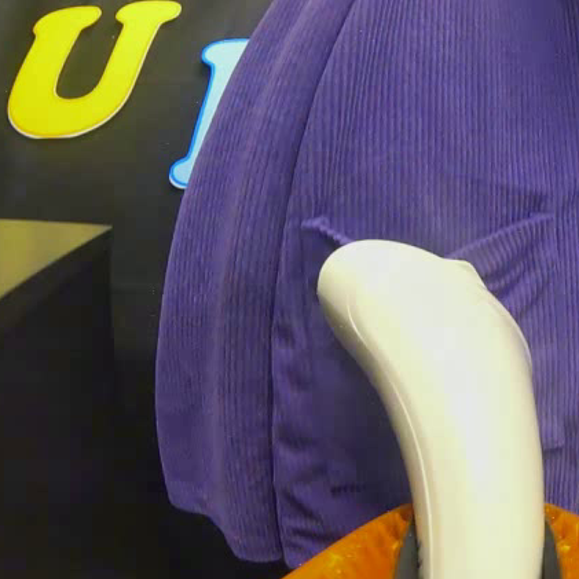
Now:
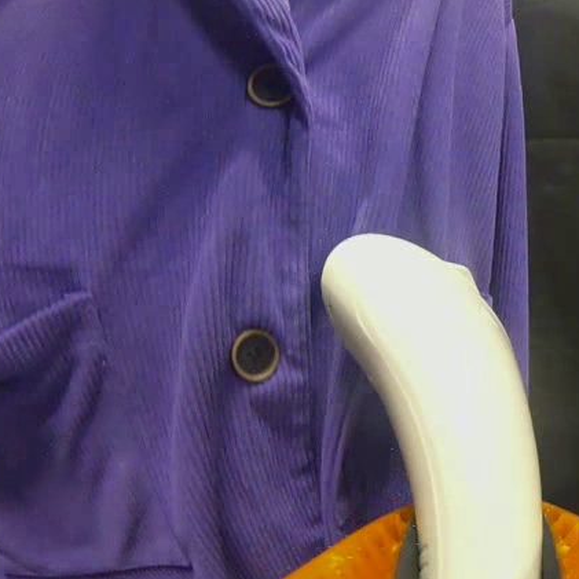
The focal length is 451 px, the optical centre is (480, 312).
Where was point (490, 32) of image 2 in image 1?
out of view
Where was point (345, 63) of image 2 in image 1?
out of view
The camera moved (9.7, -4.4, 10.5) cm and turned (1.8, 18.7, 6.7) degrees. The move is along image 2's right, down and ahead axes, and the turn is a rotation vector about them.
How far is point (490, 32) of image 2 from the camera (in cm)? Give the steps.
In image 1: out of view, so can't triangulate
Depth by eye ~ 21.2 cm
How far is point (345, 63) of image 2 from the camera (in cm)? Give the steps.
In image 1: out of view, so can't triangulate
Depth by eye ~ 16.0 cm
